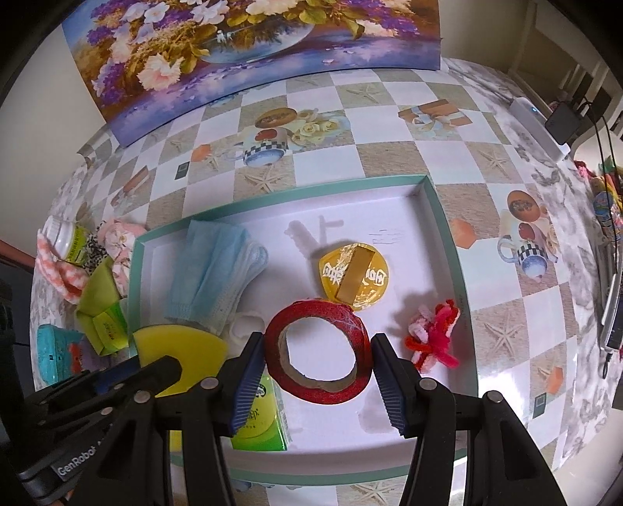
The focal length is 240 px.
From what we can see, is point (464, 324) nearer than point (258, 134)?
Yes

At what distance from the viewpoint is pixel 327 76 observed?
0.839 feet

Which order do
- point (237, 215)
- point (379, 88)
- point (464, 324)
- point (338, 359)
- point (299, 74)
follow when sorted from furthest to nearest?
1. point (299, 74)
2. point (379, 88)
3. point (237, 215)
4. point (338, 359)
5. point (464, 324)

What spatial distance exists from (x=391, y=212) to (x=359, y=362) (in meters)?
0.14

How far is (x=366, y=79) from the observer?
0.24 meters

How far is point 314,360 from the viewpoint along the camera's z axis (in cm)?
17.6

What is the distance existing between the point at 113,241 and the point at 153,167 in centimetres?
13.5

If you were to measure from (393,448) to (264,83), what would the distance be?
469 millimetres

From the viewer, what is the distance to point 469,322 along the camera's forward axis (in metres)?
0.14

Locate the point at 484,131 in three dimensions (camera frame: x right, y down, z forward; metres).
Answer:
(0.214, -0.180, 0.205)

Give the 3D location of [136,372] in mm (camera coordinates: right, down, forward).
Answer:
(-105, 57, 102)

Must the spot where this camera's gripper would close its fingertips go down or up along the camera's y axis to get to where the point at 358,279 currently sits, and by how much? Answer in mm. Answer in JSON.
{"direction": "up", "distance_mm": 33}

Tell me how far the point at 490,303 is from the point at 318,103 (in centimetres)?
28.9

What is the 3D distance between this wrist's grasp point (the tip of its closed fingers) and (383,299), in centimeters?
7.4

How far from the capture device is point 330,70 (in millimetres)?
258

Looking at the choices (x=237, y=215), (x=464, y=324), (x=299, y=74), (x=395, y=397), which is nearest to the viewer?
(x=395, y=397)

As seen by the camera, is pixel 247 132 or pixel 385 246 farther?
pixel 247 132

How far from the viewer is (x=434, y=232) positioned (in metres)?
0.18

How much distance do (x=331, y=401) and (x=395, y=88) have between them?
349 millimetres

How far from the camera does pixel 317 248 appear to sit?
0.20m

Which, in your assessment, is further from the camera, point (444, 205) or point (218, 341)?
point (444, 205)

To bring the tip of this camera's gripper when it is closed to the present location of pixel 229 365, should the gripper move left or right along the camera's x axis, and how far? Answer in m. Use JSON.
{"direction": "left", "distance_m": 0.036}

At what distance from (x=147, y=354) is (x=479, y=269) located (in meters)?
0.27

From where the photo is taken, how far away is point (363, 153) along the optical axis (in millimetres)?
215

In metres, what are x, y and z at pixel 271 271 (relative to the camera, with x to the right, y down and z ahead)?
(-0.037, -0.002, 0.197)

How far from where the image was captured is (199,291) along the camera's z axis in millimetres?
174

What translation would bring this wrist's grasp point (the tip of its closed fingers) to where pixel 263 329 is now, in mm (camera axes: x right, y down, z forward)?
(-43, 8, 57)
